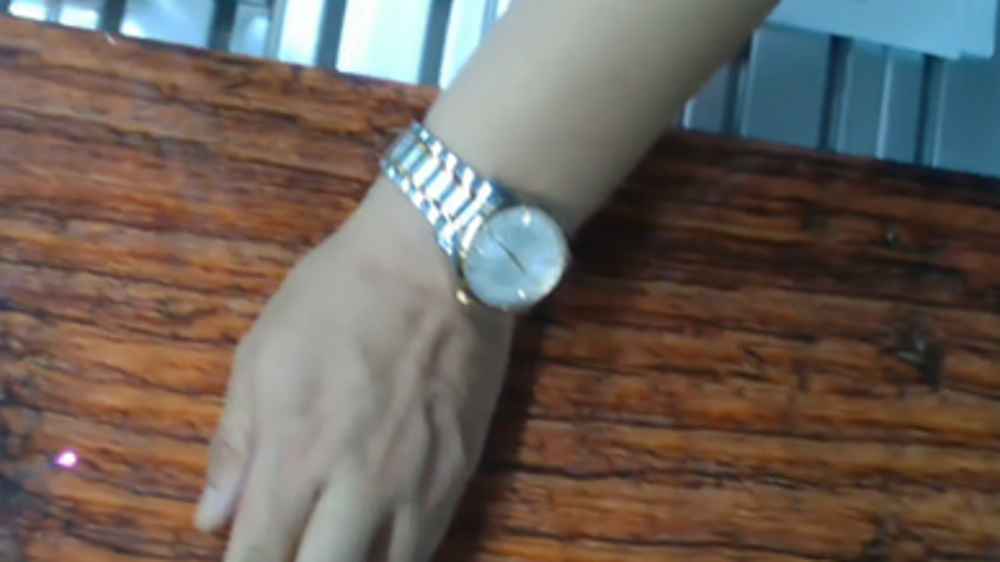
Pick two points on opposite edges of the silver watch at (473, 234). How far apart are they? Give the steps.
Actual size ≈ 6.5 cm
Edge pixels: (384, 173), (552, 289)
Size in the image = sqrt((552 - 384)^2 + (289 - 173)^2) = 204 px
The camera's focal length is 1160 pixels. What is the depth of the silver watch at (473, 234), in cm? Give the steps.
Distance from the camera = focal length * actual size / size in the image = 1160 * 6.5 / 204 = 37.0 cm
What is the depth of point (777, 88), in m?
0.467
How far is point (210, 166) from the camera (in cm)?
43.2
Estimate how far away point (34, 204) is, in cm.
42.2
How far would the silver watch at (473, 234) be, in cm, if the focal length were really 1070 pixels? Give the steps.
Distance from the camera = focal length * actual size / size in the image = 1070 * 6.5 / 204 = 34.1 cm
